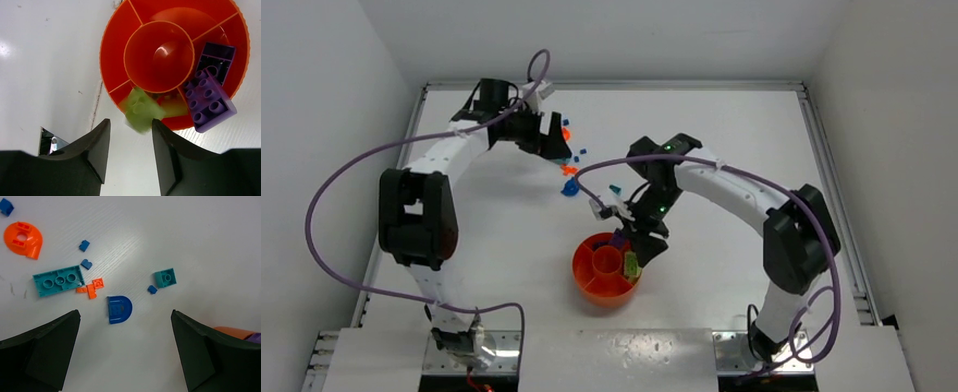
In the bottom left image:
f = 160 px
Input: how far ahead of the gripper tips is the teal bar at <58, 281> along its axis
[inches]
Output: Estimated 3.3 in.
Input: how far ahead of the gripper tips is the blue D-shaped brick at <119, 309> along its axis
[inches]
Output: Estimated 2.8 in.
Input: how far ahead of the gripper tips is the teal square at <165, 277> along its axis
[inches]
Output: Estimated 5.2 in.
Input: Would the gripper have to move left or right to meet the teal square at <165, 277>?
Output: Should be right.
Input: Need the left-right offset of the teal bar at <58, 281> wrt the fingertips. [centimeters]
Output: Probably 10.1 cm left.
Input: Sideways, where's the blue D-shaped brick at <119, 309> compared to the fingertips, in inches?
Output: Best guess: 0.5 in left.
